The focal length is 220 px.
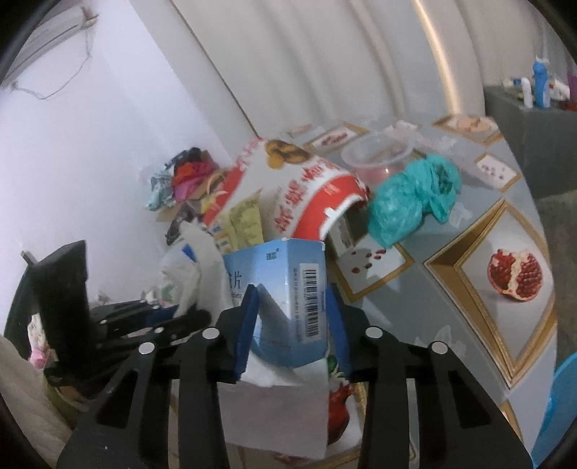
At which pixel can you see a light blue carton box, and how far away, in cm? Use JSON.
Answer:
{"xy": [285, 289], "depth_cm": 11.3}

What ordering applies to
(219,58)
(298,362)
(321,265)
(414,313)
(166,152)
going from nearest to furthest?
(298,362) → (321,265) → (414,313) → (219,58) → (166,152)

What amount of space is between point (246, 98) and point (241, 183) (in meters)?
1.23

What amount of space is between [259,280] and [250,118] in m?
1.42

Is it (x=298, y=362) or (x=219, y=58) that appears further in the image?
(x=219, y=58)

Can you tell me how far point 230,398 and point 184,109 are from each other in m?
1.38

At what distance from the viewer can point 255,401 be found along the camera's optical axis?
0.15 meters

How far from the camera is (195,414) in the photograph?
3.9 centimetres

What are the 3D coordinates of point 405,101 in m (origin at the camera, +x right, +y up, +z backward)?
(0.524, 0.643, -0.808)

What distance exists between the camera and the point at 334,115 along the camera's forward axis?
106.9cm

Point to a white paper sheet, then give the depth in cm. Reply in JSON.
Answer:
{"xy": [274, 415], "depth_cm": 13.9}

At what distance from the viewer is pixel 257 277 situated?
0.428 ft

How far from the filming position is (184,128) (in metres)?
1.15

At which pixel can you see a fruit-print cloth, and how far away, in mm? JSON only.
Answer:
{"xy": [469, 289], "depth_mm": 136}

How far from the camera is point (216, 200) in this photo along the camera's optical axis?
0.894 feet

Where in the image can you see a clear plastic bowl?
(375, 155)

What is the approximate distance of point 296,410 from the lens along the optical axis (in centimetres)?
13.6

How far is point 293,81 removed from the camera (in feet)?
3.28

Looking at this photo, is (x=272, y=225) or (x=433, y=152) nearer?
(x=272, y=225)

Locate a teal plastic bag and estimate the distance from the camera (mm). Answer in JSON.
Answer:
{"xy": [411, 195], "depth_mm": 190}

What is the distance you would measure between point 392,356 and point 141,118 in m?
1.74

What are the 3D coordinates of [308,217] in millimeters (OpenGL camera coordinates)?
(13, 19, -198)
